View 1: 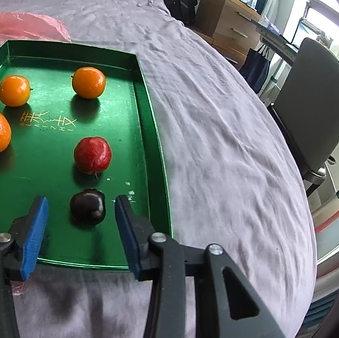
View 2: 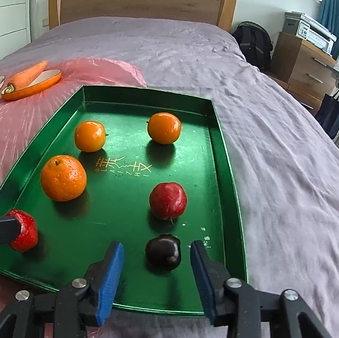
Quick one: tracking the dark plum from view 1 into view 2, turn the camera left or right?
right
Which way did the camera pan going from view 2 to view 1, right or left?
right
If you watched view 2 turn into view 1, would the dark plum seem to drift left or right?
left
